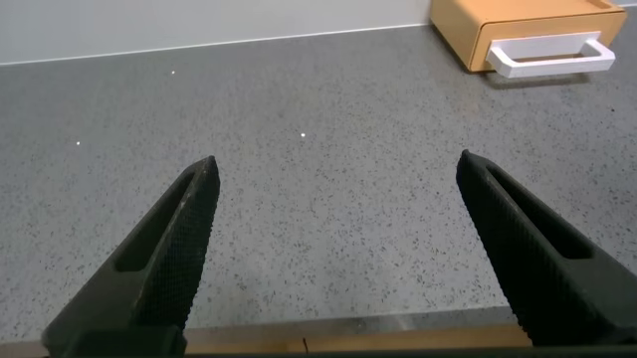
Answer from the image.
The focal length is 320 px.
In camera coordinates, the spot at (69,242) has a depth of 326 mm.
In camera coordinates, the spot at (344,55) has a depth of 578 mm.
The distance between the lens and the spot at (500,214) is 93 mm.
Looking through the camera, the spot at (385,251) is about 293 mm away.
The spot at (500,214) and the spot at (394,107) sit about 377 mm from each other.
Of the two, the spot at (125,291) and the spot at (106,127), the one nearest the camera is the spot at (125,291).
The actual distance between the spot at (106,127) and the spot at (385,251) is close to 436 mm.
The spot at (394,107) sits 448 mm from the camera.
